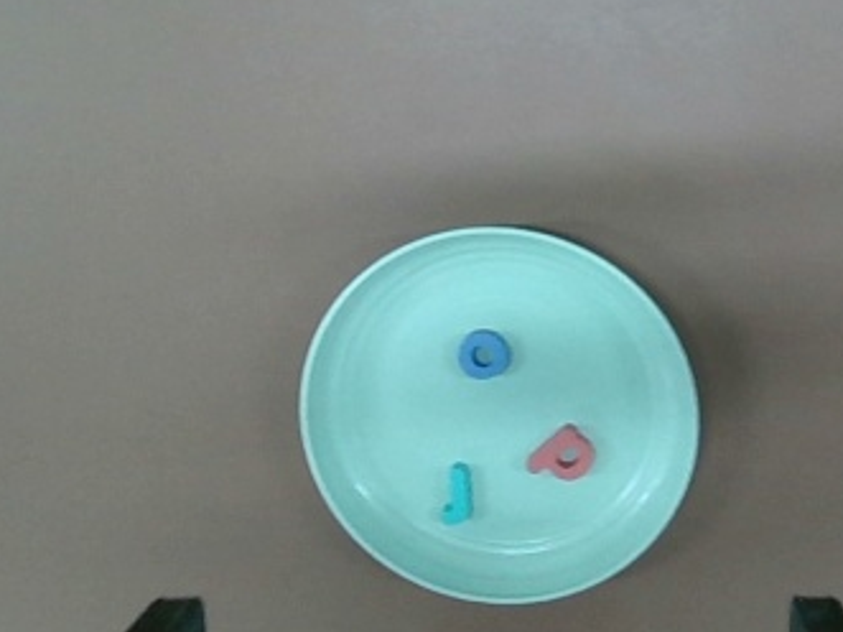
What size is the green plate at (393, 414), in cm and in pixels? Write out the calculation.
Real span ≈ 19.5 cm
Edges: (301, 415), (696, 415)
Apparent span = 696 - 301 = 395 px
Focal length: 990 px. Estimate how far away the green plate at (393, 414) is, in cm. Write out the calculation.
Distance from the camera = focal length · real span / apparent span = 990 · 19.5 / 395 = 48.9 cm
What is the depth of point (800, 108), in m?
0.47
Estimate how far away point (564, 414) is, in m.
0.50
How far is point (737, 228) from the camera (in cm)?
48.6
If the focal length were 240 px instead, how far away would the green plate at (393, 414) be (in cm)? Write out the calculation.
Distance from the camera = focal length · real span / apparent span = 240 · 19.5 / 395 = 11.8 cm
